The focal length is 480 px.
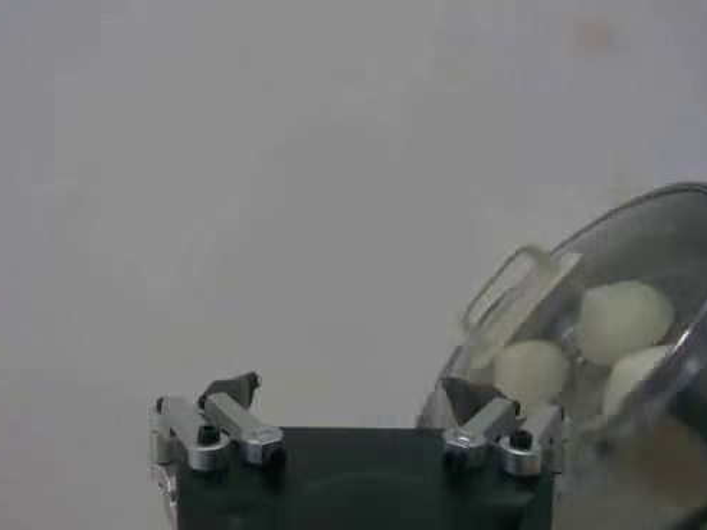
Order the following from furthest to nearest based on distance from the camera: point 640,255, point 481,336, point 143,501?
point 143,501 → point 481,336 → point 640,255

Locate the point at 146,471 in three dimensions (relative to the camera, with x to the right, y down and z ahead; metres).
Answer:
(-0.284, 0.282, 0.630)

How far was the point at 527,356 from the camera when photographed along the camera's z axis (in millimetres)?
447

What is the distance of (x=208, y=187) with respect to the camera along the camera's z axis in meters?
0.653

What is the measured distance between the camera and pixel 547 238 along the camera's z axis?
66.6 centimetres

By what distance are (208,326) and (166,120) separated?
29.5cm

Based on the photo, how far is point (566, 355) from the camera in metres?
0.449

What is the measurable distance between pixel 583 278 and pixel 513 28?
0.396 meters

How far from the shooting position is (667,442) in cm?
25.0

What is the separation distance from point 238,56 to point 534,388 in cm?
56.8

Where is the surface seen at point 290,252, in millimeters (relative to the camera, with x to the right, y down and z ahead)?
(-88, -17, 653)

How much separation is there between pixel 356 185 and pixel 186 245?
250 mm

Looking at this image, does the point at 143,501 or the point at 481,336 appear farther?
the point at 143,501

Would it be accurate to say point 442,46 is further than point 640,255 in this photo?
Yes

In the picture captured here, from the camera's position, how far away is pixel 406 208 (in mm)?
661

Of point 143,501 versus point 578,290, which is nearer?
point 578,290

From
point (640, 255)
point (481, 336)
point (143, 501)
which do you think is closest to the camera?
point (640, 255)

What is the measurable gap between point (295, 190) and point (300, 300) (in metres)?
0.152

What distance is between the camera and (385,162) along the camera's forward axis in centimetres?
66.2

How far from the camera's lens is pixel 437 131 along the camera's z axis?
66.5 centimetres

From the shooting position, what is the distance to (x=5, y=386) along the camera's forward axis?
0.628 meters

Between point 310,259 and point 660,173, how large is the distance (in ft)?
1.663

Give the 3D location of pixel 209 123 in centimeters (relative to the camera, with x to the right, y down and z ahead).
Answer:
(-20.3, -19.9, 65.7)
